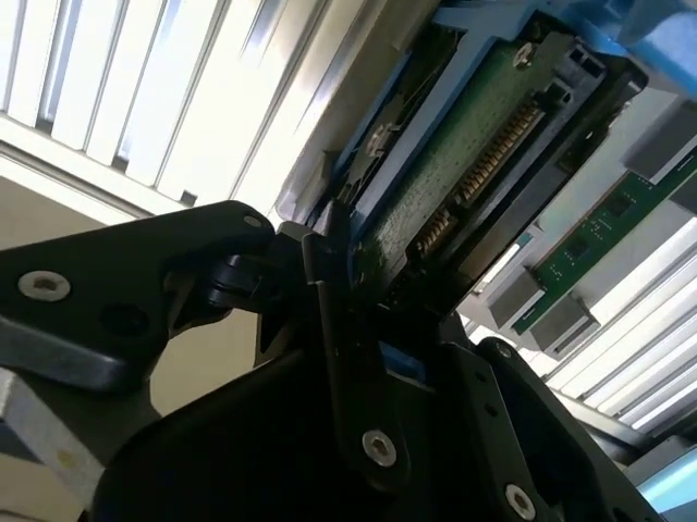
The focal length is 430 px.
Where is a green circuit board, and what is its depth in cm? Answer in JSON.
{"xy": [635, 196], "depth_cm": 22.1}
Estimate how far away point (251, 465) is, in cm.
6.3
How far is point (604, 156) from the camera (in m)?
0.22
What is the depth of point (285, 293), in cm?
11.2
